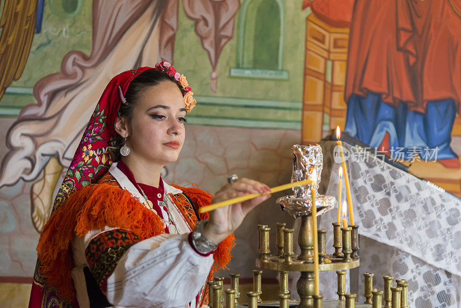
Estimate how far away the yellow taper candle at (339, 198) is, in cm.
232.2
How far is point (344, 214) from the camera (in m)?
2.304
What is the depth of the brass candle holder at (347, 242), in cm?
214.7
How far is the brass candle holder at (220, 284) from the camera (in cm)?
217.1
